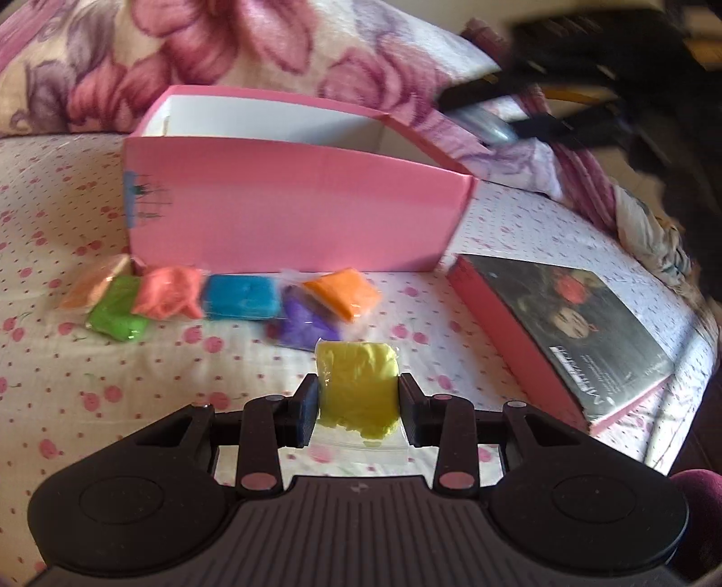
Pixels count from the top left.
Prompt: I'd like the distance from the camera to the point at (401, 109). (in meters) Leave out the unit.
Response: 0.499

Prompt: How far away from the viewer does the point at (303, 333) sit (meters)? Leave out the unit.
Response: 0.216

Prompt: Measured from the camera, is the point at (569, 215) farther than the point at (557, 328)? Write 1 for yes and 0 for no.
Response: 1

